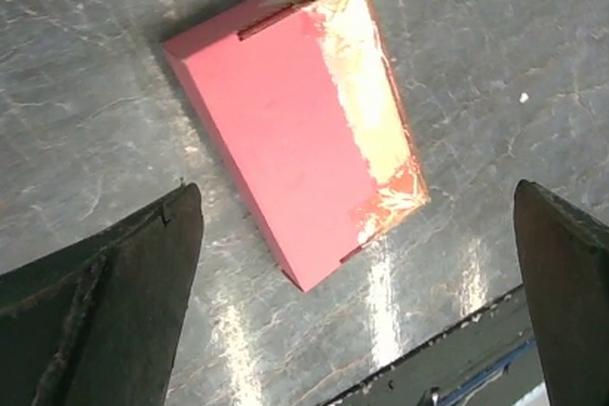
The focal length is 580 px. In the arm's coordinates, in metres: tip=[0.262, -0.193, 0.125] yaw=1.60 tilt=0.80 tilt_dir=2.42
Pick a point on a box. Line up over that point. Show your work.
Box: at (285, 76)
Going straight down, the gripper lands at: (218, 113)
Error right in the image ≈ 0.027 m
Error up in the image ≈ 0.010 m
Image right, in the arm's axes = (cos(yaw), sin(yaw)) = (cos(1.60), sin(1.60)) = (-0.029, 1.000)
Image up, in the arm's axes = (-sin(yaw), cos(yaw)) = (-1.000, -0.029)
Move = error right * image right + error up * image up = 0.027 * (-0.029, 1.000) + 0.010 * (-1.000, -0.029) = (-0.011, 0.027) m
New position = tip + move = (0.262, -0.193) + (-0.011, 0.027) = (0.251, -0.166) m
Distance to move = sqrt((-0.011)^2 + 0.027^2) = 0.029 m
Lined up to begin with (within 0.02 m)? 0.029 >= 0.02, so no
